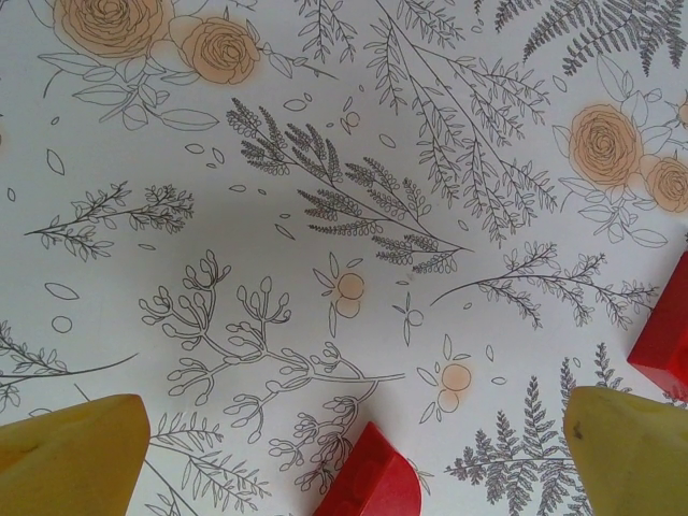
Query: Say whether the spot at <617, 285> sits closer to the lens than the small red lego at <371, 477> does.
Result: No
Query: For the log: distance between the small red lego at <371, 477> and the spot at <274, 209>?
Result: Roughly 10.1 centimeters
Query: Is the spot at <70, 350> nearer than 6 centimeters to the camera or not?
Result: No
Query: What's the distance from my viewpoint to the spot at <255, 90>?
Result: Roughly 16.3 centimeters
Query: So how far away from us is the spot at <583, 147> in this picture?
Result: Roughly 19.3 centimeters
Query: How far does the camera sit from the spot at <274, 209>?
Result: Roughly 16.2 centimeters
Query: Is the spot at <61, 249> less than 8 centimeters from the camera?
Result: No
